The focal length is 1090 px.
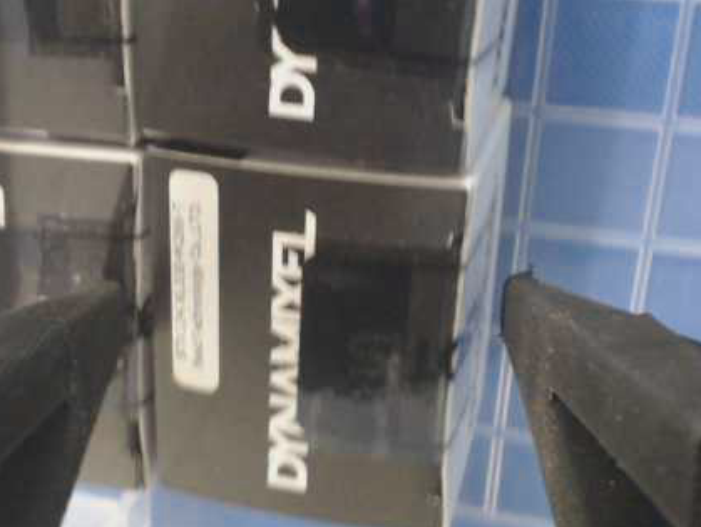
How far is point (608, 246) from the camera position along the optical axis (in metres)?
0.198

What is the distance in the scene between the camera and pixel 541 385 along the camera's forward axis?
0.447ft

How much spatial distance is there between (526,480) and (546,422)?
89mm

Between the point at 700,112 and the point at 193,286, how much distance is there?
9.0 centimetres

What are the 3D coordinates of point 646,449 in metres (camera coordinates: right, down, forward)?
(0.027, 0.017, 0.103)

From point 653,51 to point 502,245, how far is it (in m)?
0.042

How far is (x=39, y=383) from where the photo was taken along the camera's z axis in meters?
0.119

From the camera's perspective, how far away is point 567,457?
13.1 centimetres

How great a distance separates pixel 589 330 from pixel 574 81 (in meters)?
0.076

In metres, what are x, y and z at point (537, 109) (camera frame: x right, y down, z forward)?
(0.032, -0.027, 0.192)

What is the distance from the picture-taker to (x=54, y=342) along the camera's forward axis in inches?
4.85

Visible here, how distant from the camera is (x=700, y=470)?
0.303 feet

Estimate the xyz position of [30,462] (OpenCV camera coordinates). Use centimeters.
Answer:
(-3.8, 2.4, 12.7)

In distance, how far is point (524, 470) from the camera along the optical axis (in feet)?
0.722

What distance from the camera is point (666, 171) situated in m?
0.192

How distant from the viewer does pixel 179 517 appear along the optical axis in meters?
0.238

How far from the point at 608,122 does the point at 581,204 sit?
0.015 m
